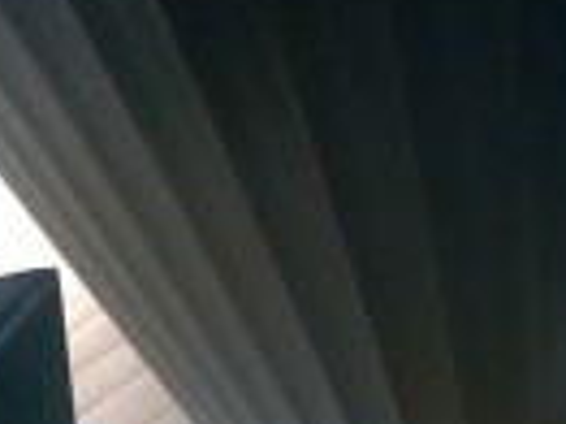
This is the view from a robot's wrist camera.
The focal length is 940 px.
1. How far from the camera would you say the spot at pixel column 295, row 71 is?
It's roughly 8.3 cm from the lens.
2. Could you estimate how far the spot at pixel column 360, row 361 is from the camera?
The depth is 13.3 cm.
3. In this picture, how far from the camera is the spot at pixel column 157, row 222?
It's 12.4 cm away.
